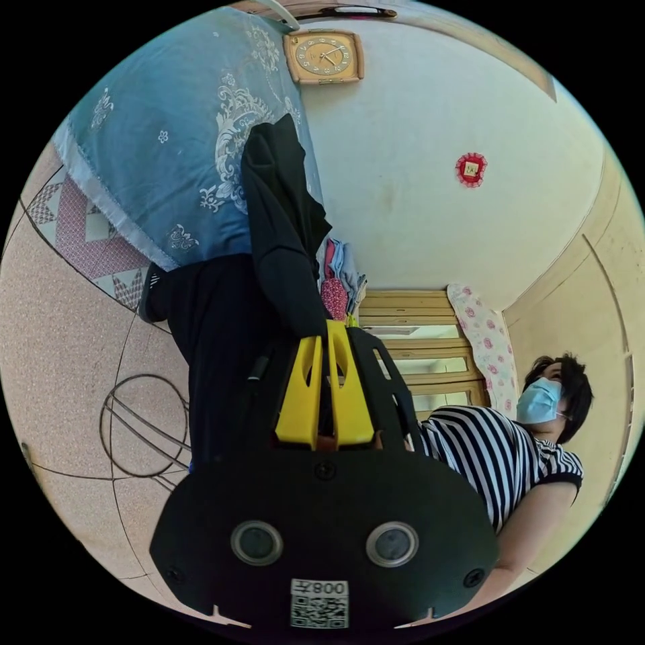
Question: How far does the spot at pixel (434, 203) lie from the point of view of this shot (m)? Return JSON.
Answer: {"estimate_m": 1.172}

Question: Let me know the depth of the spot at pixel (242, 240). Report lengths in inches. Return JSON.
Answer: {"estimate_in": 15.5}

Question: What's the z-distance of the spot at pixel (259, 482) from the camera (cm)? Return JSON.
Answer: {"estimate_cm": 4.3}

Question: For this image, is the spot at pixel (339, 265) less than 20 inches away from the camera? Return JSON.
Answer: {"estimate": false}

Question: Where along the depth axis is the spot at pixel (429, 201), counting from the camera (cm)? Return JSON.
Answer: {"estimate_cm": 116.7}

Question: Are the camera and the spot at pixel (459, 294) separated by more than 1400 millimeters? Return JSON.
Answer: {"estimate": true}

